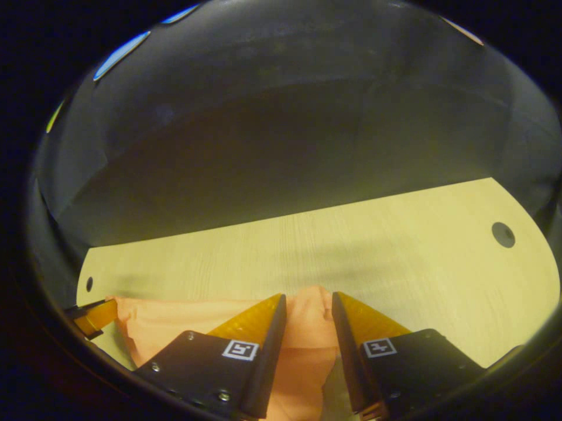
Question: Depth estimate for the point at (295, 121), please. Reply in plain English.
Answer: From where the picture was taken, the point at (295, 121) is about 0.159 m away.

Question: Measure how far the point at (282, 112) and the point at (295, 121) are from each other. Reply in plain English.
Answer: In the real scene, the point at (282, 112) and the point at (295, 121) are separated by 0.016 m, point to point.

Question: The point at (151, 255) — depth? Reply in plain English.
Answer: In this image, the depth of the point at (151, 255) is roughly 0.266 m.

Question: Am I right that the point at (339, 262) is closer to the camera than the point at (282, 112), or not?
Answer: no

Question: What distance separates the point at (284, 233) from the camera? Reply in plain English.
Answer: The distance from the camera to the point at (284, 233) is 0.239 m.

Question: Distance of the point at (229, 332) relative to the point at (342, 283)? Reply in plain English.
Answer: A string stretched from the point at (342, 283) to the point at (229, 332) would measure 0.121 m.

